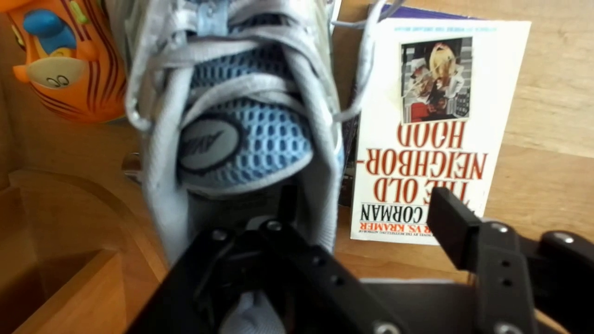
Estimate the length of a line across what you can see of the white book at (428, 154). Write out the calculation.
Physical size ≈ 17.5 cm
Endpoints: (411, 243), (455, 19)
Size in the image = sqrt((455 - 411)^2 + (243 - 19)^2) = 228 px
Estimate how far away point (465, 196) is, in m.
0.270
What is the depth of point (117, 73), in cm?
26.9
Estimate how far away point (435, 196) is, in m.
0.157
